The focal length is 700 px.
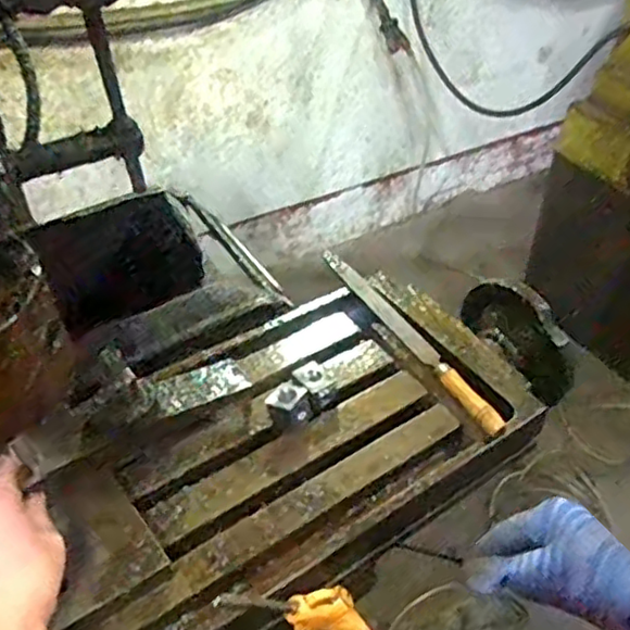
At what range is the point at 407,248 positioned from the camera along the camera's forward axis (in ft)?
7.808

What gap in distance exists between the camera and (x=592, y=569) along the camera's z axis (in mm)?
408

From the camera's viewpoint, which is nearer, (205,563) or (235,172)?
(205,563)

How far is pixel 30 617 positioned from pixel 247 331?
12.81 inches

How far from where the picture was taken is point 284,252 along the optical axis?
85.34 inches

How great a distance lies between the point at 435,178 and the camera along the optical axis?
90.13 inches

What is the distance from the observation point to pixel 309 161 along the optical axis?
201.2 cm

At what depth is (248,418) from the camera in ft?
1.974

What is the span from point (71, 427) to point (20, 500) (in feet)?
0.315

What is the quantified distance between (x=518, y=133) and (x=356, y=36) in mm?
768

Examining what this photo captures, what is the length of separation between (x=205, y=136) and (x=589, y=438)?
134.6 cm

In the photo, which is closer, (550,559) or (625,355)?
(550,559)

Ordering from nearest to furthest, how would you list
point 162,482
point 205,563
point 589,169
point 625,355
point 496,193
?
point 205,563
point 162,482
point 589,169
point 625,355
point 496,193

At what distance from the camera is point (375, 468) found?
0.556 metres

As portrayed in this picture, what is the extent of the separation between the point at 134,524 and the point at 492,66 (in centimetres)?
201.3

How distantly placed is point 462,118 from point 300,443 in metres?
1.797

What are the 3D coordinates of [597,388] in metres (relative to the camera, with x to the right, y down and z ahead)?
(0.787, 0.204, 1.852)

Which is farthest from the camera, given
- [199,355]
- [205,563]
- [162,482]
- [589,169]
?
[589,169]

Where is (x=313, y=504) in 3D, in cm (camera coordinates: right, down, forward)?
(0.0, 14.6, 53.8)

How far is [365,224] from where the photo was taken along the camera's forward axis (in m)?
2.262

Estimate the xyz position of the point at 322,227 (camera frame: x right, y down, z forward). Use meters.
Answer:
(0.027, -0.267, 2.173)

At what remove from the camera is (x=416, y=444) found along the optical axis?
57.9 centimetres

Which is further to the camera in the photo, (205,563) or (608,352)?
(608,352)
